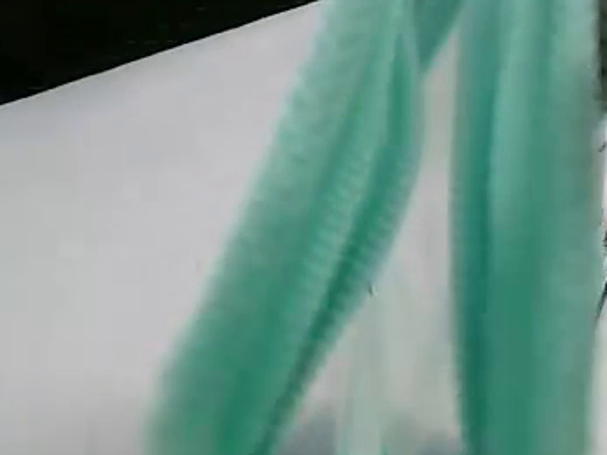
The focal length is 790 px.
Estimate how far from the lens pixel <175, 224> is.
0.401 m

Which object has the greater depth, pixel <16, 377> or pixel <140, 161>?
pixel <140, 161>

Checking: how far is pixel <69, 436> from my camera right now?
0.330 m

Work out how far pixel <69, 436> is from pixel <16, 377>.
0.043 m

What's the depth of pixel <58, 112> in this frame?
0.477 m

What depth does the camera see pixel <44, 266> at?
0.397 m

